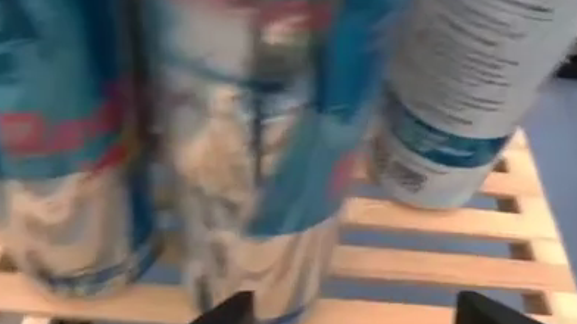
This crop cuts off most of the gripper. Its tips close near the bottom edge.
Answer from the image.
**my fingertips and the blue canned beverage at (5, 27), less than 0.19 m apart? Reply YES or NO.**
YES

